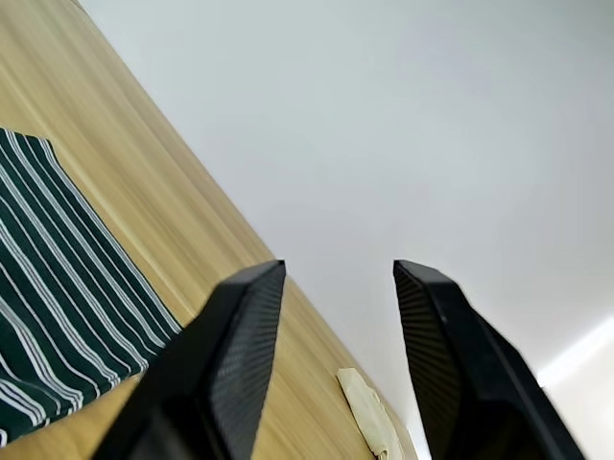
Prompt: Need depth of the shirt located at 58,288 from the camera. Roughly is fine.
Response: 206 millimeters

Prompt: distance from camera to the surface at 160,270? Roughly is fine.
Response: 317 millimeters

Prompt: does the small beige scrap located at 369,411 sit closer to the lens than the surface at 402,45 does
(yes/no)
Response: yes

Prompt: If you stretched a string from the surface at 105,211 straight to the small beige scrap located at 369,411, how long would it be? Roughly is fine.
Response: 499 millimeters

